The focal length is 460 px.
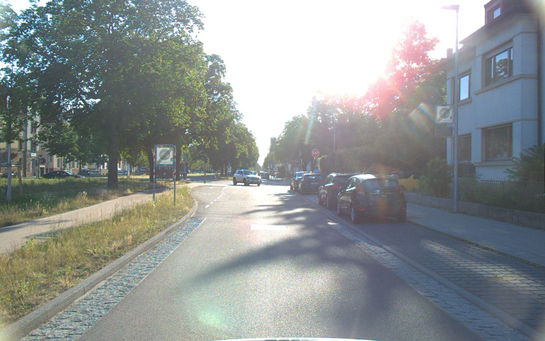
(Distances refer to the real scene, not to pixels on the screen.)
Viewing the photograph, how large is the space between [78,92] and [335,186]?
14.3 m

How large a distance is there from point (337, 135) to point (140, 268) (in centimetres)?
4073

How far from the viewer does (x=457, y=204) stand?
16454 mm

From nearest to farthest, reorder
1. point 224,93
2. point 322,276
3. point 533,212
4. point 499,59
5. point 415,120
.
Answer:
1. point 322,276
2. point 533,212
3. point 499,59
4. point 415,120
5. point 224,93

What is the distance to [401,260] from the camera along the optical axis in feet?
28.2

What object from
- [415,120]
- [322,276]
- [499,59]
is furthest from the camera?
[415,120]

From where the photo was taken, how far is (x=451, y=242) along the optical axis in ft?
33.9

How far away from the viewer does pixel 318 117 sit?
172 ft

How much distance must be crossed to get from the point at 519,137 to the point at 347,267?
12.2 m

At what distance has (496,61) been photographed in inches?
786

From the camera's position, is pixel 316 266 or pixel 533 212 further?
pixel 533 212

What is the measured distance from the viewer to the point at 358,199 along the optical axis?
13994 mm

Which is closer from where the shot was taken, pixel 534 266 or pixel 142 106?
pixel 534 266

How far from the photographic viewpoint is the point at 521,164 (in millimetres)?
16305

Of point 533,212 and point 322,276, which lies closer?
point 322,276

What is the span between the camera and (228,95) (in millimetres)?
44004

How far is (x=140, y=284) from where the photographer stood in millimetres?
6409

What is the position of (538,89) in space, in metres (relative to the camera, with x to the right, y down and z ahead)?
(9.51, -2.70, 16.67)

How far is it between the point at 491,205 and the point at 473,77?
918cm

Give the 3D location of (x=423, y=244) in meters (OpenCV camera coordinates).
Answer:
(3.23, 1.62, 10.12)

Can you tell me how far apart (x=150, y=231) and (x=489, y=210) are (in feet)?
34.1

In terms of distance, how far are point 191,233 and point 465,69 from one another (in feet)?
57.2

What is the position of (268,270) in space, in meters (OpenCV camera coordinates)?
(-0.14, 1.57, 7.33)
